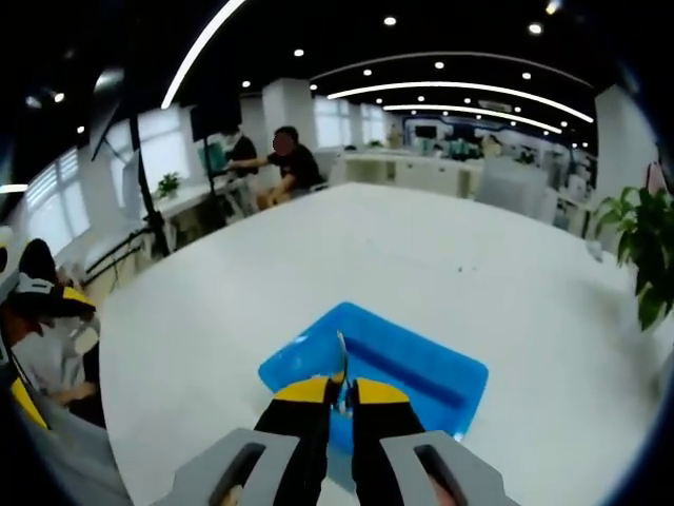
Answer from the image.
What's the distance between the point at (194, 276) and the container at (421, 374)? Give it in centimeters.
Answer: 46.8 centimetres
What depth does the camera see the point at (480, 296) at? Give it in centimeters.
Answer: 30.2 centimetres
